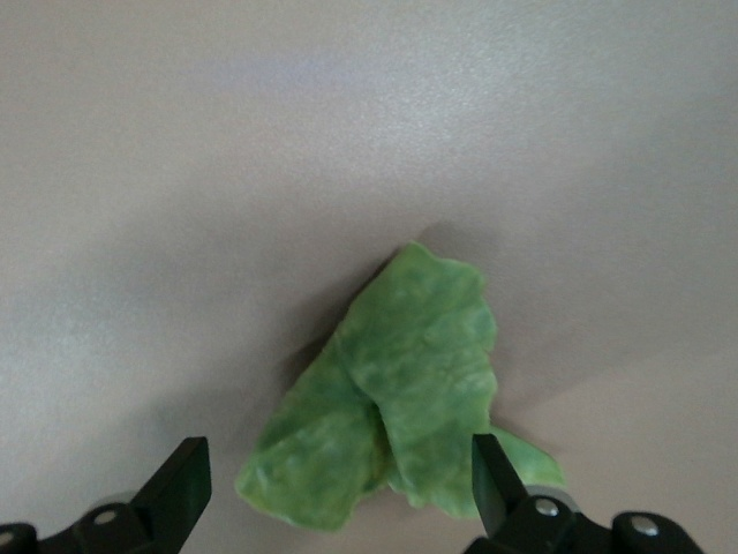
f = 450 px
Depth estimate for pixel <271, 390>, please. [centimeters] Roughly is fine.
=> 18
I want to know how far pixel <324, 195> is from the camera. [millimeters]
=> 163
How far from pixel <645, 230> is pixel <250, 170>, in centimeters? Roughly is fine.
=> 15
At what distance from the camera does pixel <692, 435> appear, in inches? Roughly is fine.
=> 7
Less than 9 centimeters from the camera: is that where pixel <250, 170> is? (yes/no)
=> No.
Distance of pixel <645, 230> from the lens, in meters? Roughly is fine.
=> 0.17
